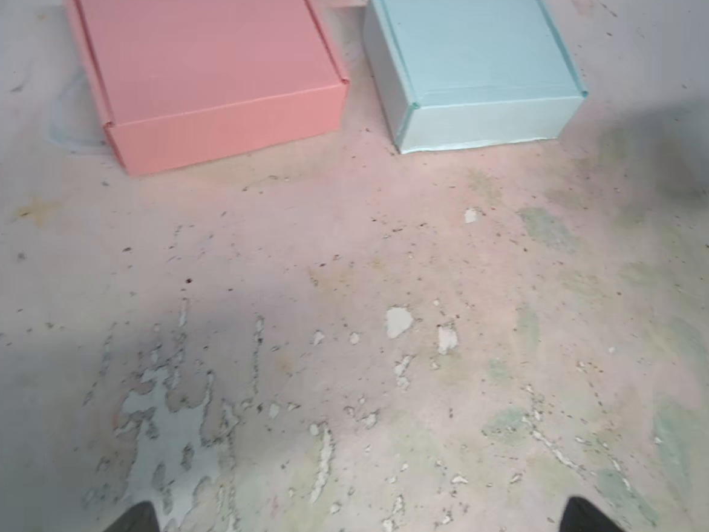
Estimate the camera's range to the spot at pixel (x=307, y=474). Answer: 228 millimeters
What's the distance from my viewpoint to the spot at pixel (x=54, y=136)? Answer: 269 millimeters
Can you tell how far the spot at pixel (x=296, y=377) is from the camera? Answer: 245 millimeters
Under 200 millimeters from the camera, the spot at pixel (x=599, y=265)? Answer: No
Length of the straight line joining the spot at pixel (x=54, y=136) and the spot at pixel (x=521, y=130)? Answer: 340 millimeters
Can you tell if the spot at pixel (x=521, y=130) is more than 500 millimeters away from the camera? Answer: No
